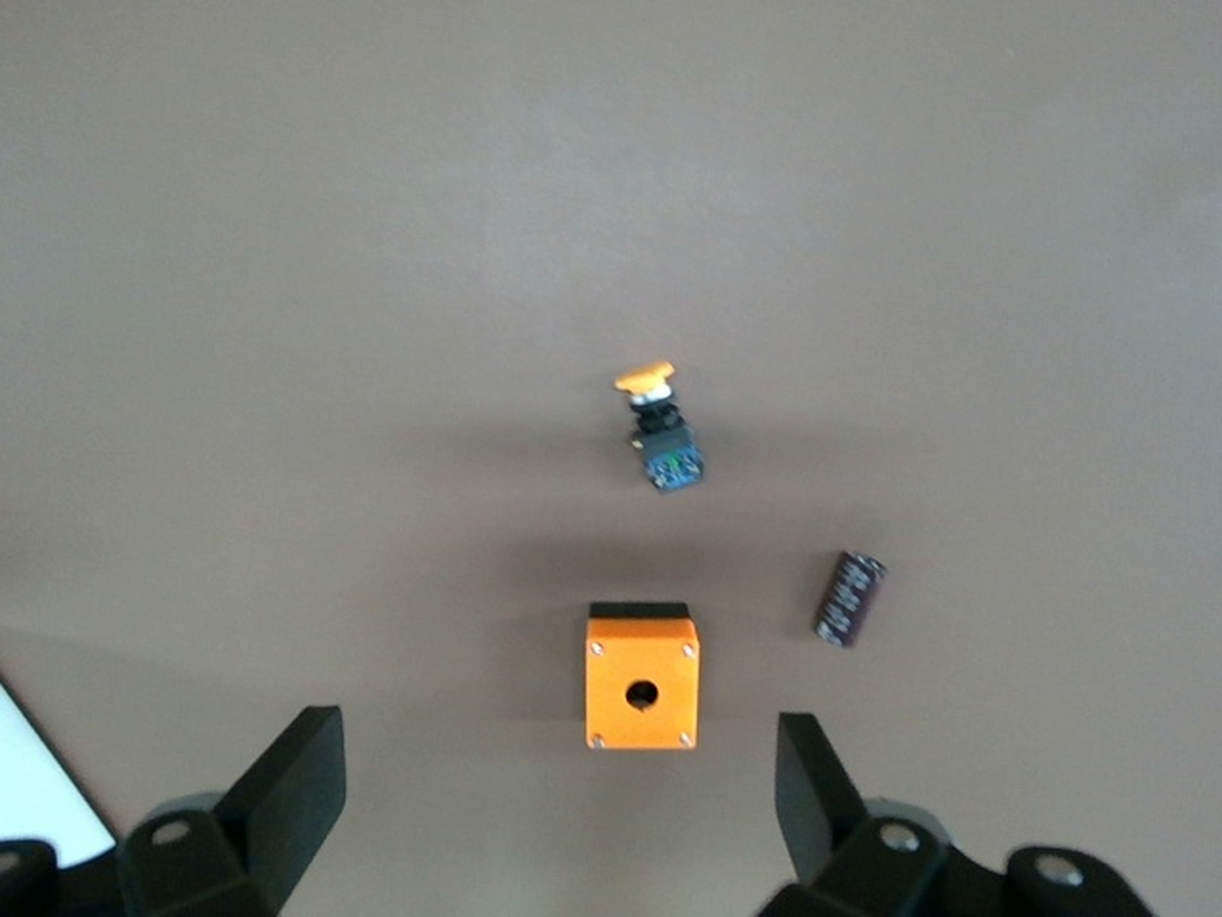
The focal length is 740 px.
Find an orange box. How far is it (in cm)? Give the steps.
Pixel: (642, 644)
Endpoints: (642, 604), (642, 747)
Span in the image = 747 - 604 = 143 px
Physical span ≈ 9.5 cm
Distance = focal length * physical span / span in the image = 740 * 9.5 / 143 = 49.2 cm
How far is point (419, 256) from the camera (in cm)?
48.2
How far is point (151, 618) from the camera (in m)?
0.532
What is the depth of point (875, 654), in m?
0.544
